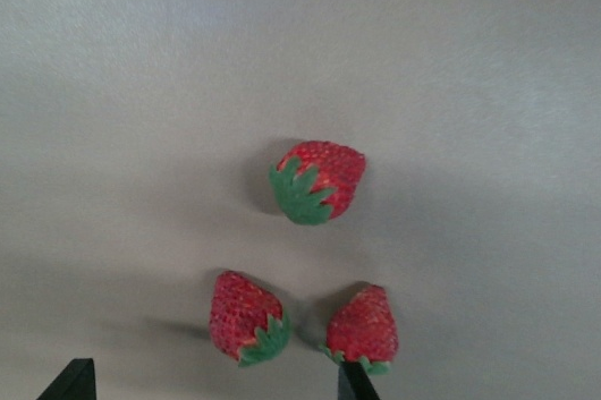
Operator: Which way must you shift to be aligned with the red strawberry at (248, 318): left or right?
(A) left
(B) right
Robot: (B) right
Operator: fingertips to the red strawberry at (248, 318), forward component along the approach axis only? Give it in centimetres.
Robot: 1.5 cm.
